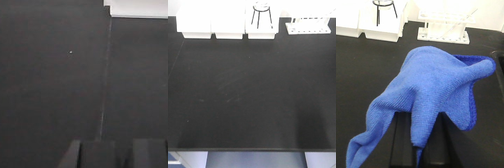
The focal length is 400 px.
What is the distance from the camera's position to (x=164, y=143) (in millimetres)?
108

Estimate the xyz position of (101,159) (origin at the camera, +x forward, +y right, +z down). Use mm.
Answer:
(104, 5, 19)

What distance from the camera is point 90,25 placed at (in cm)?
61.1

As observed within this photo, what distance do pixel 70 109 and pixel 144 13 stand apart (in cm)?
27.7

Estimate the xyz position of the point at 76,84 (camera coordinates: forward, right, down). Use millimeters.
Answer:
(467, -8, 0)

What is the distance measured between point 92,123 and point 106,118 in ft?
0.051

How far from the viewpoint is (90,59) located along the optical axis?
0.517m

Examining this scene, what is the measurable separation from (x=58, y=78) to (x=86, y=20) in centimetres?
18.2

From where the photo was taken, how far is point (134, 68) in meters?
0.496

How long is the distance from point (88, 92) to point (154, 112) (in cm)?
7.9

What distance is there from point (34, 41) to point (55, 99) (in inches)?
5.95

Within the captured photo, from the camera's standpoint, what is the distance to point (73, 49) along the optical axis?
54.4 cm

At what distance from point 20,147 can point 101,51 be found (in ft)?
0.684

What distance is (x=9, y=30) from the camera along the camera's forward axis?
1.960 feet

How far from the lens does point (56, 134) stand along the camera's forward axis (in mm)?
388

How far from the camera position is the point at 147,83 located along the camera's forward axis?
0.466m

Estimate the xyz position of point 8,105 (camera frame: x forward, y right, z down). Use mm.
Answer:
(433, -78, 22)

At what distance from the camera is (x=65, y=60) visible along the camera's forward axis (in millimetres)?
518
